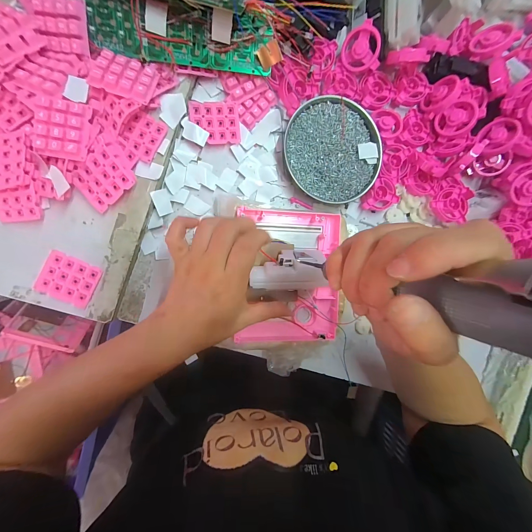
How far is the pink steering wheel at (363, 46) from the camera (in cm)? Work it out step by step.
Edge pixels: (365, 20), (365, 72)
True span ≈ 6.7 cm
Span in the image = 72 − 20 = 52 px
Focal length ≈ 250 px
Depth = focal length × true span / span in the image = 250 × 6.7 / 52 = 32.2 cm
